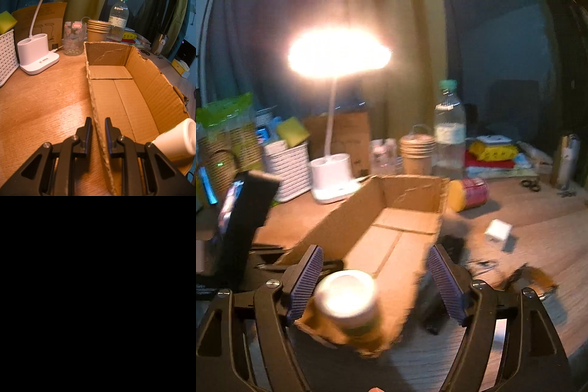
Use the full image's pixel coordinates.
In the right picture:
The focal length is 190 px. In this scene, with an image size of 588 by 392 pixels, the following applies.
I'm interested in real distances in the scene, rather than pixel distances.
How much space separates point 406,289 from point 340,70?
318 mm

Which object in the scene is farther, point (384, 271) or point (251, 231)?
point (384, 271)

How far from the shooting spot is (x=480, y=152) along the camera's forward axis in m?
0.456

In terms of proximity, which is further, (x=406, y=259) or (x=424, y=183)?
(x=424, y=183)

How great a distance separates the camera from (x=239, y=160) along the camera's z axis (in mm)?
263

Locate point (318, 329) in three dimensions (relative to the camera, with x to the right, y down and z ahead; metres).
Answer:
(-0.072, 0.137, 0.143)

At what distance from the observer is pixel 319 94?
44.2cm

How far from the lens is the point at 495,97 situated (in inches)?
21.75

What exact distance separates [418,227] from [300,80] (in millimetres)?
507

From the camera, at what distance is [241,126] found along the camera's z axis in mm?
252

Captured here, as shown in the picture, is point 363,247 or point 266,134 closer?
point 363,247

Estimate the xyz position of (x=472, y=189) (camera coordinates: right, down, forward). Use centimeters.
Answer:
(14.1, -1.1, 30.4)

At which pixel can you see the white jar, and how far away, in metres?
(348, 299), 0.098 metres

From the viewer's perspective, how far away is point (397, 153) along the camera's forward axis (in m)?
0.400

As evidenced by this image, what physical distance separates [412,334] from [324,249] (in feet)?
0.466

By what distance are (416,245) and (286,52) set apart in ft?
1.984

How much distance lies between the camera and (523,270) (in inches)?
6.97

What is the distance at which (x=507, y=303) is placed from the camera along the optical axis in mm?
63
